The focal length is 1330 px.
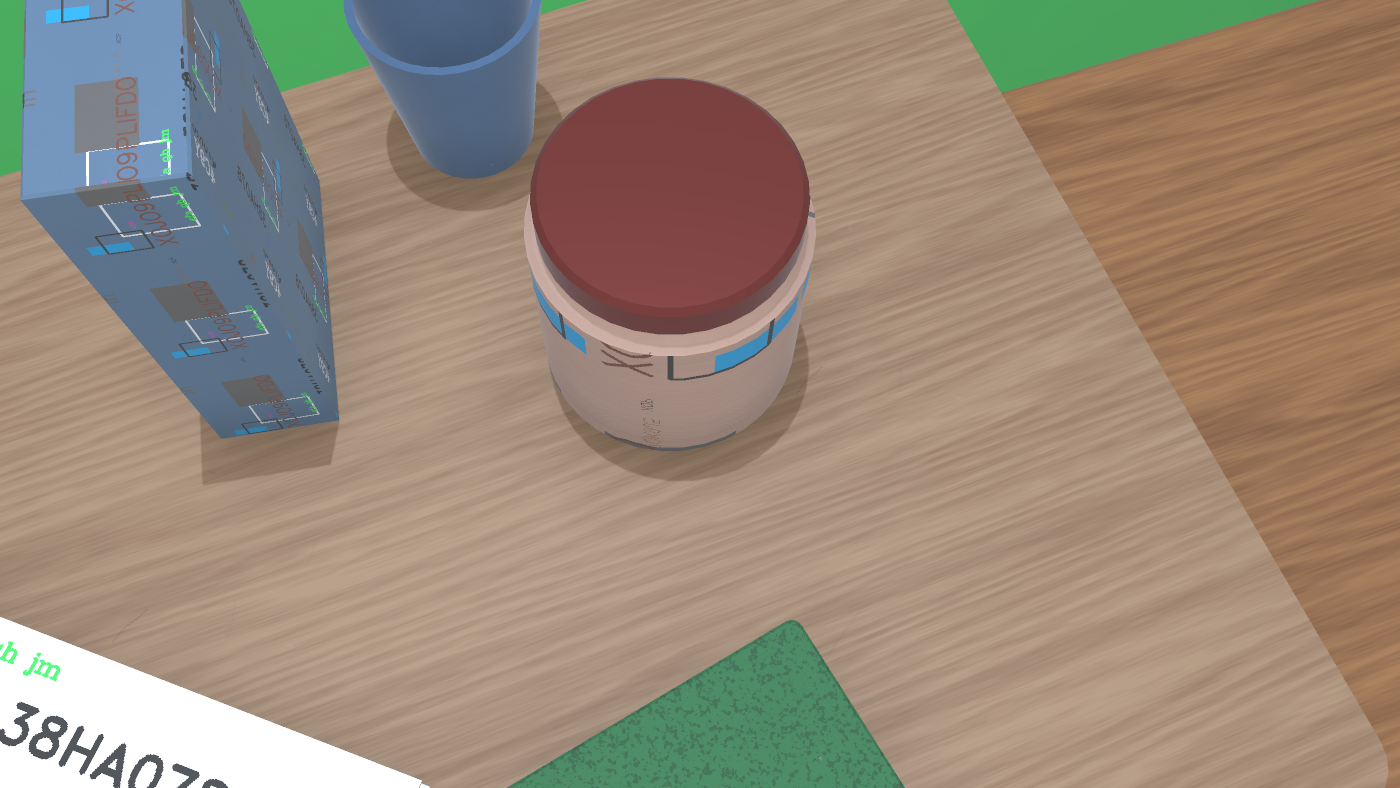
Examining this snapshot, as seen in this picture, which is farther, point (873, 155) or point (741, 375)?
point (873, 155)

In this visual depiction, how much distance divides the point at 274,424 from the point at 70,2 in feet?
0.53

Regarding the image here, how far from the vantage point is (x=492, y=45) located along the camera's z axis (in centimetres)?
49.9

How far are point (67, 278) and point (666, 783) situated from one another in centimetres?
28.7

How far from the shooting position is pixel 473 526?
1.471ft

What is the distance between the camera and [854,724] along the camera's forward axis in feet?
1.27

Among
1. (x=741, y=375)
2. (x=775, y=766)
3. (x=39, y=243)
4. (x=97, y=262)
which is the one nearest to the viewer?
(x=97, y=262)

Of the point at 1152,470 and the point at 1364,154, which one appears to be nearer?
the point at 1152,470

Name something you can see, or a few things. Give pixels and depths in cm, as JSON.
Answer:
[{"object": "box", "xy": [184, 199], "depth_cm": 32.8}]

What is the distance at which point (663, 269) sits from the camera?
373 mm

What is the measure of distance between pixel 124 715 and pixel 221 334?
12.2 cm

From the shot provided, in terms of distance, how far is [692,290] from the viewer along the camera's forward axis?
1.215 ft

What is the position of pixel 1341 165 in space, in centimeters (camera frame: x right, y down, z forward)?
(24.9, -8.9, 51.5)

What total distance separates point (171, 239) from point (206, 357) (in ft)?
0.22

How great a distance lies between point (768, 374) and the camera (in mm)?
429

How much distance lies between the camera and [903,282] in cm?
48.9

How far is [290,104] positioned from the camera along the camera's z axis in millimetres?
515

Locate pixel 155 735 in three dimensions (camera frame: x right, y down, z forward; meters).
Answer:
(-0.165, 0.104, 0.404)
